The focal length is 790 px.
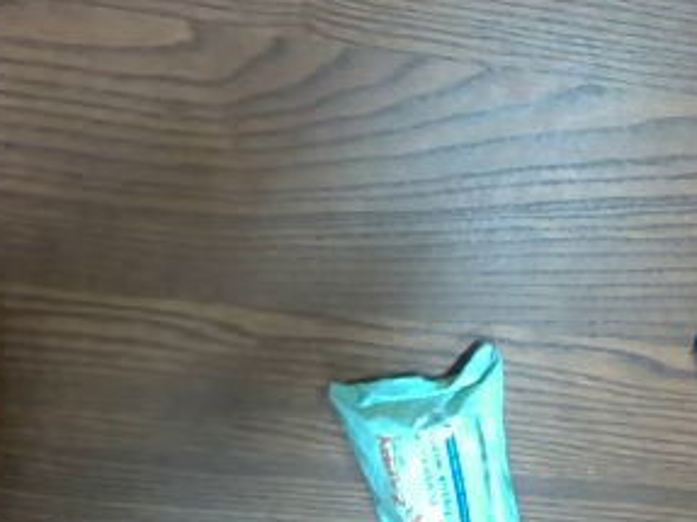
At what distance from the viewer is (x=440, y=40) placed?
36.0 centimetres

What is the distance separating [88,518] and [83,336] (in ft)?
0.282

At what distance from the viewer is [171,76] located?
1.196ft

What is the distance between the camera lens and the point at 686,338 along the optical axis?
368 mm

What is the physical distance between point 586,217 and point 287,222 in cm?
13.9

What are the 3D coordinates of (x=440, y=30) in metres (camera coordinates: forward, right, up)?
(0.360, 0.043, 0.104)

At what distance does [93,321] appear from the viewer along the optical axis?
0.375m

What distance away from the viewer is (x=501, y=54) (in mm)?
359

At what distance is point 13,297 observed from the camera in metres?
0.375

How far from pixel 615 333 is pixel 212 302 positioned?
191 mm

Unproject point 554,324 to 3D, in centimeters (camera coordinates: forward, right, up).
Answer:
(36.9, 9.9, -3.0)

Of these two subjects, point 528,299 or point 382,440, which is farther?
point 528,299

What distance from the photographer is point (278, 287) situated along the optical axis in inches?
14.60

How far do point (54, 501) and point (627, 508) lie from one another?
274 mm

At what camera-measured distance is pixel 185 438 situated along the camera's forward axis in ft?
1.242

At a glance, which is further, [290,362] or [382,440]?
[290,362]

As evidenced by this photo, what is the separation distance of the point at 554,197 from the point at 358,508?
0.176 meters

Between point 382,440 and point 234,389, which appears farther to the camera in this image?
point 234,389

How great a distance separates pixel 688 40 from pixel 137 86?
0.827 ft

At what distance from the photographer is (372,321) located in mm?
371

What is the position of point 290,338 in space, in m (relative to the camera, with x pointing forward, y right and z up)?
(0.373, -0.026, -0.036)
